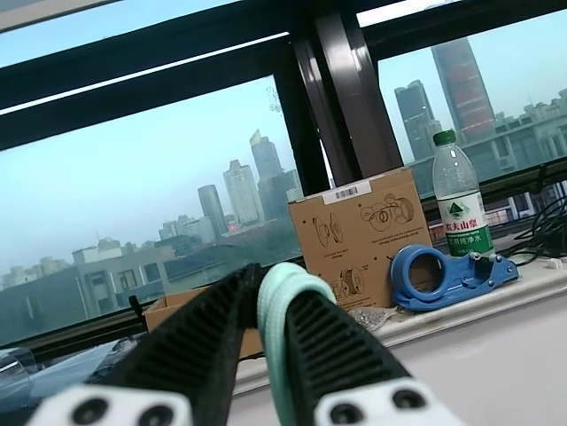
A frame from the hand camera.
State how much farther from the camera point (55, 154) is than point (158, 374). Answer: 22.8 inches
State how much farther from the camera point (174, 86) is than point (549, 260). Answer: 9.8 inches
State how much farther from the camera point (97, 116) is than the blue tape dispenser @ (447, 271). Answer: 9.7 inches
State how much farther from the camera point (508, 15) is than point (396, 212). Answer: 8.0 inches
